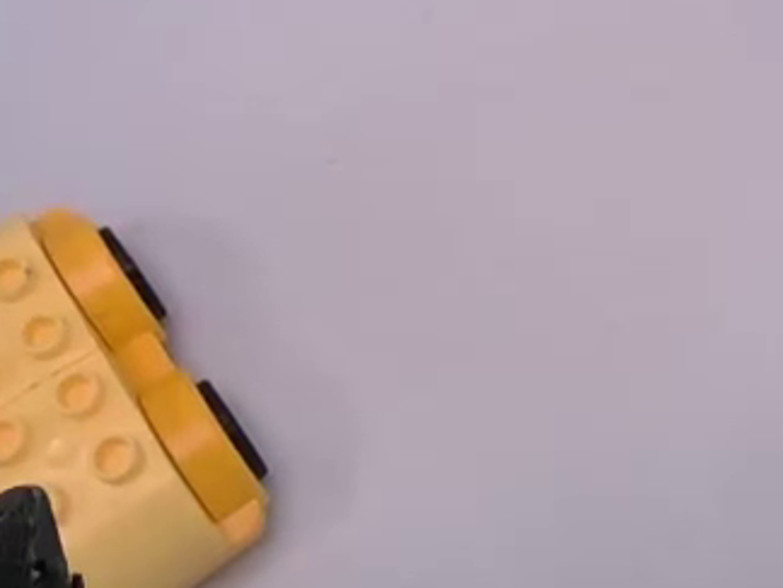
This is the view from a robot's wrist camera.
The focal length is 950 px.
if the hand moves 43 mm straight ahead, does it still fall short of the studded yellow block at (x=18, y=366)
yes
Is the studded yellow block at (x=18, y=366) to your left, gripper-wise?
yes
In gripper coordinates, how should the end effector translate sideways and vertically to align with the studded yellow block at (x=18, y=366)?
left: 103 mm, down: 44 mm
